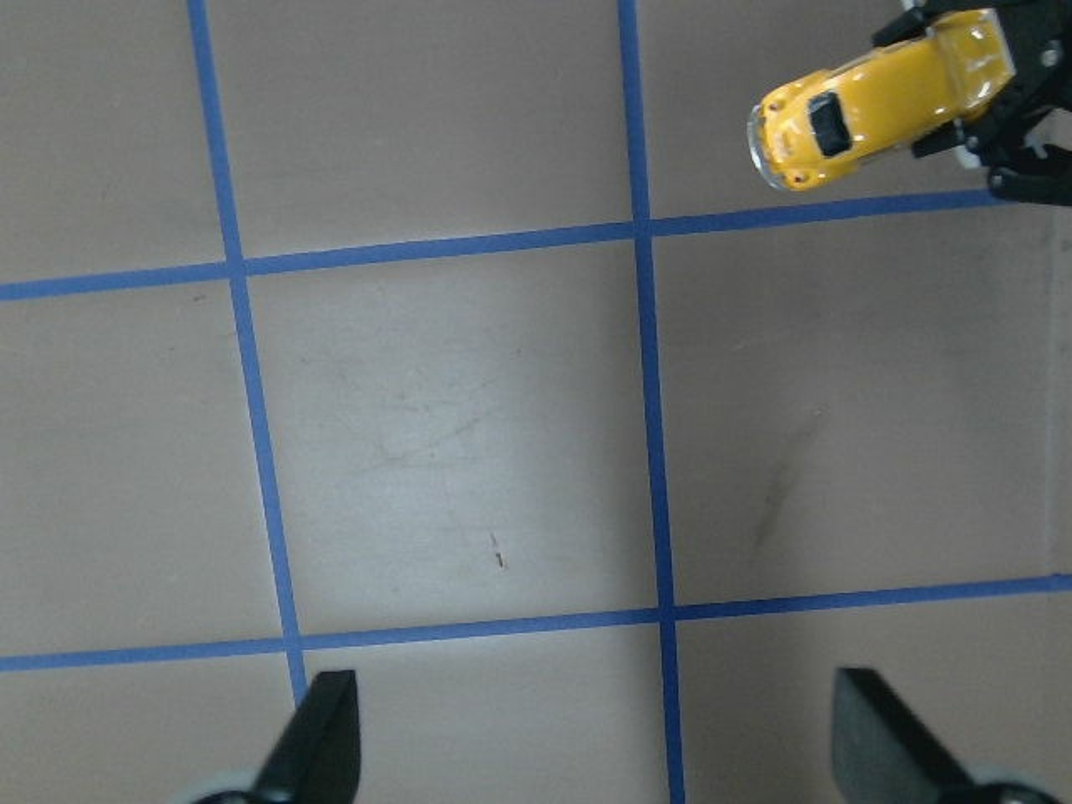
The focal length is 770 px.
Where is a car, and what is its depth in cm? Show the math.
Position in the image: (828, 121)
Endpoints: (862, 58), (901, 147)
Span in the image = √((901 - 862)² + (147 - 58)²) = 97 px
True span ≈ 3.9 cm
Depth = focal length · true span / span in the image = 770 · 3.9 / 97 = 31.0 cm
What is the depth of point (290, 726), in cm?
12.4
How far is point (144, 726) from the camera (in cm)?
51.7
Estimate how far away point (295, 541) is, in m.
0.49
